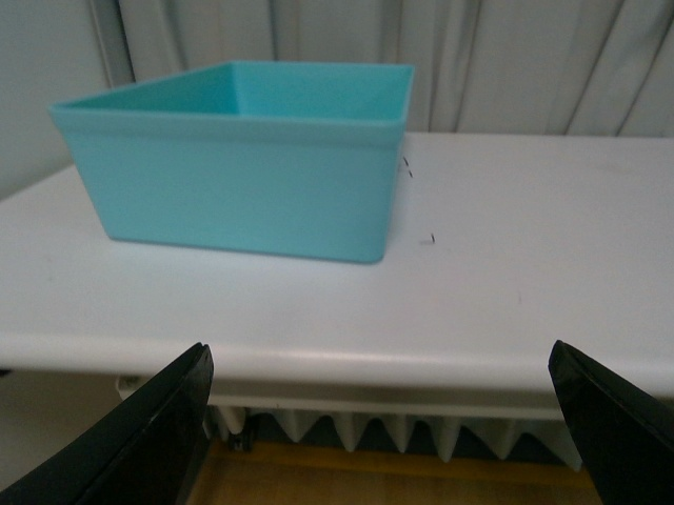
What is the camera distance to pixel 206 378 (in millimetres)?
99

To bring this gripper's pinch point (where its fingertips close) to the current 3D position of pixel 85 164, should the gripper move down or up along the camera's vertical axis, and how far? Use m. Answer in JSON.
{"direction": "up", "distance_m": 0.093}

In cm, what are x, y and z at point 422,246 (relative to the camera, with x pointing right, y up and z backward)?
(7.3, 1.0, -35.7)

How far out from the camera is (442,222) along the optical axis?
399mm

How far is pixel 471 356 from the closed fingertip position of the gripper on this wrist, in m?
0.169

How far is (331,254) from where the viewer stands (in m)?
0.330

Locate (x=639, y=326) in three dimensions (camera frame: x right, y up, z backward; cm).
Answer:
(20.1, -4.5, -27.6)

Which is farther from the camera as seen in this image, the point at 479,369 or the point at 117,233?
the point at 117,233

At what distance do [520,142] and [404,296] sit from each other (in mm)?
401

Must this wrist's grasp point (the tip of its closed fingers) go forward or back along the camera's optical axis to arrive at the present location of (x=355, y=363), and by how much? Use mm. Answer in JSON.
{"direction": "forward", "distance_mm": 148}

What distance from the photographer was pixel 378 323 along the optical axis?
275 mm

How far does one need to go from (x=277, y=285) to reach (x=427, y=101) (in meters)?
0.409

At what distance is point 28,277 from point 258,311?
18.5 cm

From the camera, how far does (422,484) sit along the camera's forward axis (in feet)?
2.872

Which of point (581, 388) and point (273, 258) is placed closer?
point (581, 388)

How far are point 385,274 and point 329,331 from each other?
0.253ft

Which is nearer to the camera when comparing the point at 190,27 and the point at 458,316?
the point at 458,316

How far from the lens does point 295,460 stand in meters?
0.925

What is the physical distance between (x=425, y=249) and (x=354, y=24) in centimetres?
35.7

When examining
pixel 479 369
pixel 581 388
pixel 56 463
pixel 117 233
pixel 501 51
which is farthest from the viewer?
pixel 501 51

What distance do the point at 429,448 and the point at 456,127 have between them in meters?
0.698

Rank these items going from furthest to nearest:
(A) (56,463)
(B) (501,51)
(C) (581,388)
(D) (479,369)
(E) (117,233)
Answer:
(B) (501,51) → (E) (117,233) → (D) (479,369) → (C) (581,388) → (A) (56,463)

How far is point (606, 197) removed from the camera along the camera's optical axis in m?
0.461

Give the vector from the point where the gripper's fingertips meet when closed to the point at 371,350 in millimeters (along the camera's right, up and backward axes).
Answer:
(12, -34, -153)

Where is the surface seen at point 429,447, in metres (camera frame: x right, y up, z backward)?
(0.208, -0.425, -0.939)

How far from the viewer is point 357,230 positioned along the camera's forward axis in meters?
0.313

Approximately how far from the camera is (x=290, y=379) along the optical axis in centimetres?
25.0
